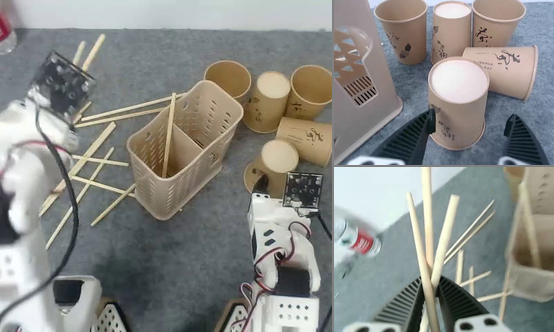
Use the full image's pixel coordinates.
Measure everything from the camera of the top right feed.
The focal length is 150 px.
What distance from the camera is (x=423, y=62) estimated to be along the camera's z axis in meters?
0.259

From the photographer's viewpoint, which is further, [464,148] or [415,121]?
[464,148]

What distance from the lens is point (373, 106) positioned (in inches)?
6.56

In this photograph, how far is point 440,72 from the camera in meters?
0.145

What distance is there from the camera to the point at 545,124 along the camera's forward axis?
0.192m

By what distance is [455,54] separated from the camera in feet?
0.757

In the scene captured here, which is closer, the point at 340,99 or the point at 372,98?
the point at 340,99

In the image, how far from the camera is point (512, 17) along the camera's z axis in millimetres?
242

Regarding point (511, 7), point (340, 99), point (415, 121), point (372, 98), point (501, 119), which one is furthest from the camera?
point (511, 7)

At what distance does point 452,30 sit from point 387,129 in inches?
6.05

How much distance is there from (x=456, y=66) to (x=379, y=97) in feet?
0.294

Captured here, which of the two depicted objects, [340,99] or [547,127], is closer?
[340,99]

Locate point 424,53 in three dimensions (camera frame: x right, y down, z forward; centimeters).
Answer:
(-3.7, -4.8, 25.7)

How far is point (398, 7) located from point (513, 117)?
229 mm

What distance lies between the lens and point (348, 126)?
155 millimetres

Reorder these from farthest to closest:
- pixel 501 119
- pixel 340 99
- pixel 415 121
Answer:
pixel 501 119 → pixel 340 99 → pixel 415 121

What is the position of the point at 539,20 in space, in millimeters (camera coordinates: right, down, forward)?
(196, -132, 328)

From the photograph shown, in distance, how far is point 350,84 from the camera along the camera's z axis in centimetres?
24.1

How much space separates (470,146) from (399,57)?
6.74 inches

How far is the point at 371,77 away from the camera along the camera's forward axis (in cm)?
14.5

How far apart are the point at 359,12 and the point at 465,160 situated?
0.169m

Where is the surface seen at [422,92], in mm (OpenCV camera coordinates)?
(-36, 15, 222)

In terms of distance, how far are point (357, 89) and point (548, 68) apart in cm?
29.5
